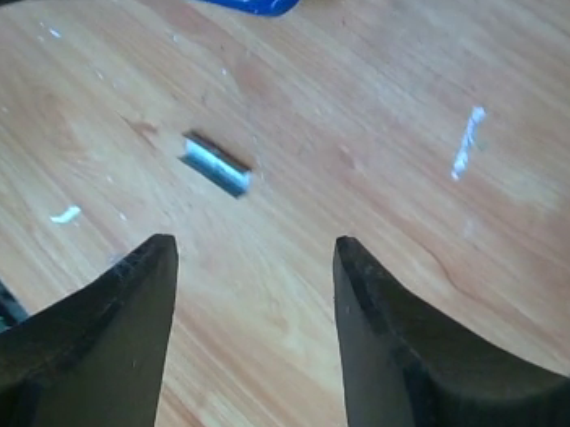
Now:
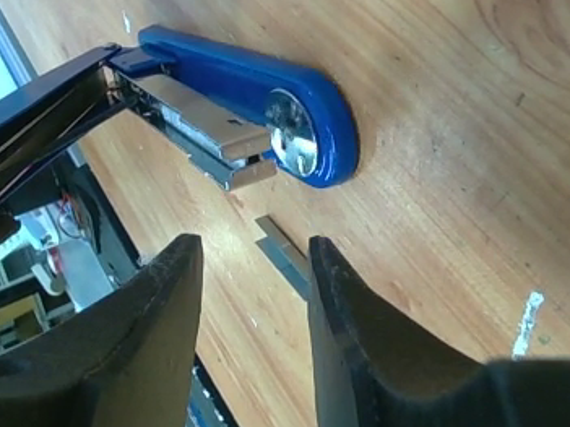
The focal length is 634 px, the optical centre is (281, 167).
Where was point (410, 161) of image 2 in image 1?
[369, 31]
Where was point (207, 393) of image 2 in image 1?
hidden
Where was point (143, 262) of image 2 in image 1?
out of view
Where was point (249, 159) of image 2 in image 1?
moved
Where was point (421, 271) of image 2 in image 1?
[371, 128]
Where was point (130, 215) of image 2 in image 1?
out of view
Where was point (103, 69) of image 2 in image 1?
moved
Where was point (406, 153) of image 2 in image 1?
[367, 24]
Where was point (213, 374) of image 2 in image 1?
hidden
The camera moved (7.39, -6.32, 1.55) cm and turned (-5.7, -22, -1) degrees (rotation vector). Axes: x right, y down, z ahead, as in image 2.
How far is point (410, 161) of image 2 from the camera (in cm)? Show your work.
In image 1: (369, 31)
Lens distortion: small
Without the rotation = (369, 31) rotated by (5.7, 22, 1) degrees = (657, -59)
Shift in x = 657 - 410 = 247 px
Pixels from centre = 657 - 281 = 376 px
Depth = (focal length · move right - pixels from centre · move ahead) / shift = (634 · 7.39 - 376 · 1.55) / 247 = (4685.26 - 582.8) / 247 = 4102.46 / 247 = 16.6 cm
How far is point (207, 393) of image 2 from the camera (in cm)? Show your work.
In image 1: hidden, so can't triangulate
Depth ≈ 47.2 cm
